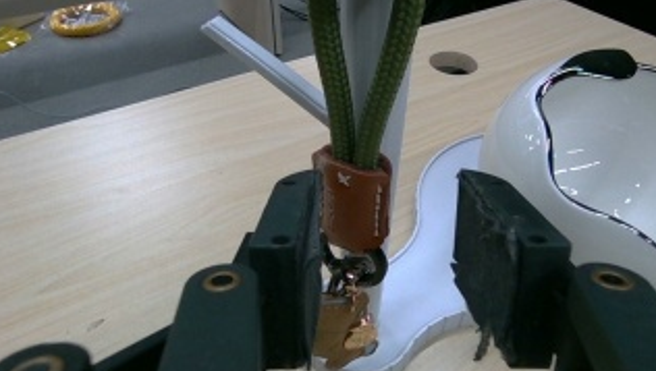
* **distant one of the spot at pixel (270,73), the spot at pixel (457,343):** spot at pixel (457,343)
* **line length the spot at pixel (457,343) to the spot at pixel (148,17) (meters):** 2.058
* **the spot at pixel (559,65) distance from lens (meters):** 0.209
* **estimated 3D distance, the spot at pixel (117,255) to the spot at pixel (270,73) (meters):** 0.190
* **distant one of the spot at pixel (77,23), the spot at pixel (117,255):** spot at pixel (77,23)
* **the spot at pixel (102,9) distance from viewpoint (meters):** 1.891
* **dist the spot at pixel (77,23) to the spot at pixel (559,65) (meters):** 2.016
